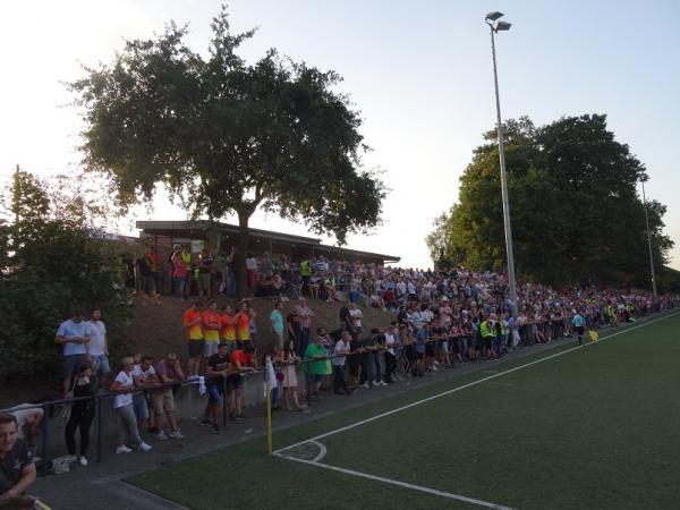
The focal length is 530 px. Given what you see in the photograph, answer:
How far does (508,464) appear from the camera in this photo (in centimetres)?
780

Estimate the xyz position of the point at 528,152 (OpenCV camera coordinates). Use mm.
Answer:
(17046, -9265, 47938)

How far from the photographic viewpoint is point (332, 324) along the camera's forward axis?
2034 centimetres

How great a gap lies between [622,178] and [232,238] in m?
40.8

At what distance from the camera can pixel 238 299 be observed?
18609mm

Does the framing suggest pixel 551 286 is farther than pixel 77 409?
Yes

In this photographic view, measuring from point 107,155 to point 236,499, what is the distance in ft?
39.5

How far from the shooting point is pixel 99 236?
1285cm

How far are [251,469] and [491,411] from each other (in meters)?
5.66

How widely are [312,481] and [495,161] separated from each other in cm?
4274

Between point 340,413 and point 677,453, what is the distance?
653 cm

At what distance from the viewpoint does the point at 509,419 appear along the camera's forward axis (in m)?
10.5

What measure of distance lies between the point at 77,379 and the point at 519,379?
1194 centimetres

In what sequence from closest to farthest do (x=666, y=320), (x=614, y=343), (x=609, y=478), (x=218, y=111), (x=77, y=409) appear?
(x=609, y=478)
(x=77, y=409)
(x=218, y=111)
(x=614, y=343)
(x=666, y=320)

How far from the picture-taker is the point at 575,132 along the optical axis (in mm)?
50031

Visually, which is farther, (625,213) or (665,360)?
(625,213)

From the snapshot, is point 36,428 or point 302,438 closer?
point 36,428

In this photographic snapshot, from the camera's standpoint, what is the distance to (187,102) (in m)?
15.3

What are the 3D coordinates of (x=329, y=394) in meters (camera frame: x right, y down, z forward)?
(-0.30, 3.85, 14.59)

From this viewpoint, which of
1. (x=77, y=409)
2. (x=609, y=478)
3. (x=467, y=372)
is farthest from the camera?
(x=467, y=372)

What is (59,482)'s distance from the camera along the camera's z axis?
7.79 metres

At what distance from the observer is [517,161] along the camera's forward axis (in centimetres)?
4766

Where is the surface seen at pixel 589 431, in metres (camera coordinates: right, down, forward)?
(4.44, 3.13, 9.44)
